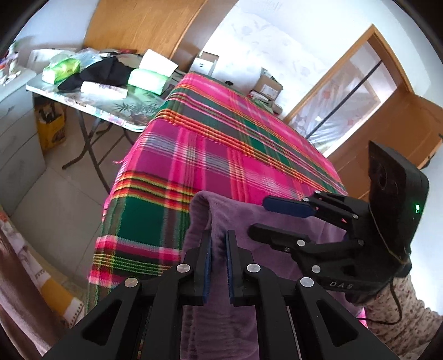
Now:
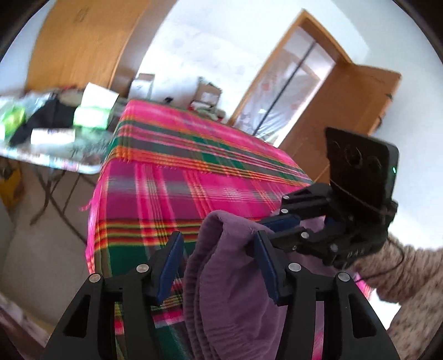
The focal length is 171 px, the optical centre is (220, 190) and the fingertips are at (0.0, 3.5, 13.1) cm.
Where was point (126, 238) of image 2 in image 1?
[148, 194]
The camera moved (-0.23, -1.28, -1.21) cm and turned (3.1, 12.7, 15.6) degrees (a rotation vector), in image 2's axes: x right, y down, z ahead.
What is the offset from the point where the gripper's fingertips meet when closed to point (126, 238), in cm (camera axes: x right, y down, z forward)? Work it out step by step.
In image 1: (148, 194)
Lens distortion: too large to triangulate
Depth by eye ≈ 14.1 cm
Right of the camera ≈ -9.0 cm
Down from the camera ≈ 4.6 cm
From the fingertips = (right, down, depth) − fingertips = (-9.0, 4.6, 14.1) − (0.0, 3.5, 13.1) = (-9.0, 1.1, 1.0) cm
If I closed now, would that point be between the fingertips? no
